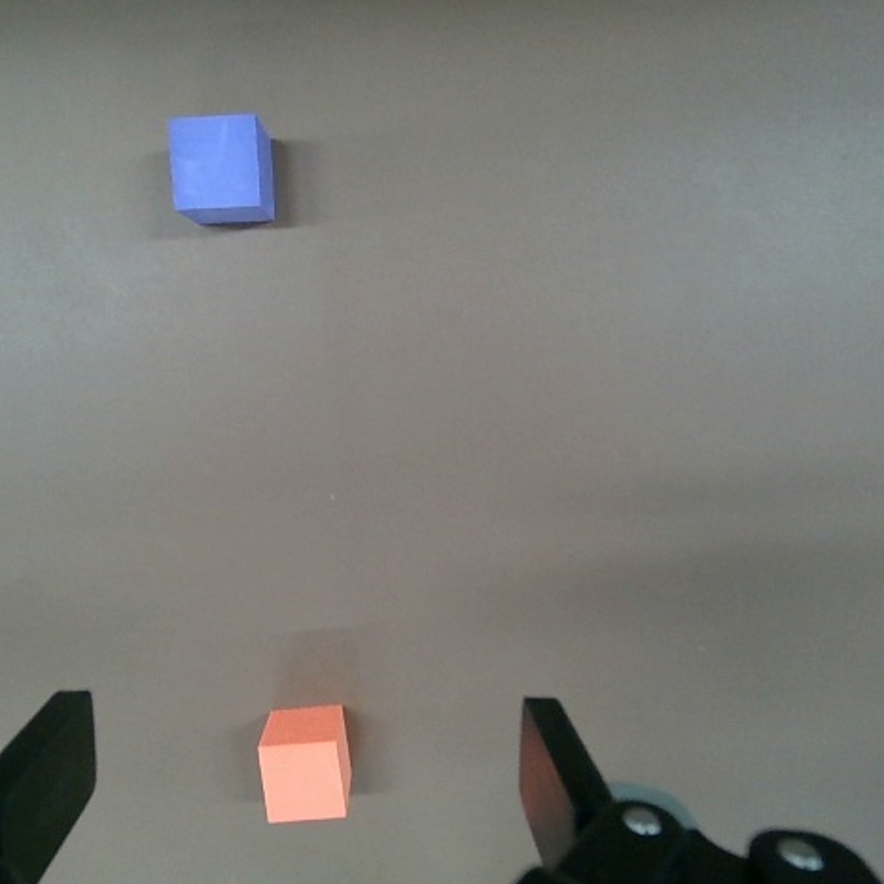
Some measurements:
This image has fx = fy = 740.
How far away from the viewer does the blue block seen at (220, 156) sit? Roughly 0.491 m.
Please give the horizontal and the vertical move that line up the jaws with the blue block seen at (220, 156). Correction is 0.081 m left and 0.214 m up.
